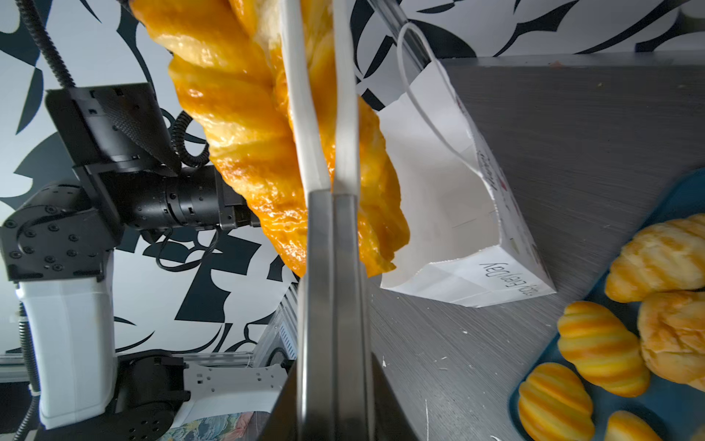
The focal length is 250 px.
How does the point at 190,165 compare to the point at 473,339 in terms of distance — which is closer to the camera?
the point at 190,165

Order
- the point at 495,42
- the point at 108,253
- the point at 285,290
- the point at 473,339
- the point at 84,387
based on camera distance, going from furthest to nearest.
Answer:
1. the point at 285,290
2. the point at 495,42
3. the point at 473,339
4. the point at 84,387
5. the point at 108,253

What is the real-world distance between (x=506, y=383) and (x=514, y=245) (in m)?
0.255

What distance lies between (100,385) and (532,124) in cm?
70.2

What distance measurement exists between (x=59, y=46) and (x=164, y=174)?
0.378 m

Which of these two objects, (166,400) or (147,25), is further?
(166,400)

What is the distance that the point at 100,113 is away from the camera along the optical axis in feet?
0.612

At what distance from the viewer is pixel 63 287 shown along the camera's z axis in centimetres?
21.3

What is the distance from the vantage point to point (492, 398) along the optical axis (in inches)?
14.49

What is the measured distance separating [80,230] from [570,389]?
1.735ft

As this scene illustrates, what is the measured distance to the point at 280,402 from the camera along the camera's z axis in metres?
0.068

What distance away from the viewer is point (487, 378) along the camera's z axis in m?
0.379

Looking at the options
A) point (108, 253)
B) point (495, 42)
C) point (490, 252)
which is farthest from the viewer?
point (495, 42)

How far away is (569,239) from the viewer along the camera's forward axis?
1.166 ft

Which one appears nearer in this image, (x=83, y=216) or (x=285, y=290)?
(x=83, y=216)

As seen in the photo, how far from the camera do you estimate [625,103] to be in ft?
1.159

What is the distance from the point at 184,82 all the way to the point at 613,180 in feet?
1.659

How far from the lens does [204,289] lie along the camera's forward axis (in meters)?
0.669

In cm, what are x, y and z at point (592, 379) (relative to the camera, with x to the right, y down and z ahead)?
(29.2, 16.6, 28.0)

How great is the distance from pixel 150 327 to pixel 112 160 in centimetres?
61.2

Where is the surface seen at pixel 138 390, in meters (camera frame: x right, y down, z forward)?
(-0.252, 0.200, 0.314)

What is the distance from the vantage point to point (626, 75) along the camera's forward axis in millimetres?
360

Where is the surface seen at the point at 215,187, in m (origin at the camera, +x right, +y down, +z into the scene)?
(-0.106, -0.029, 0.217)
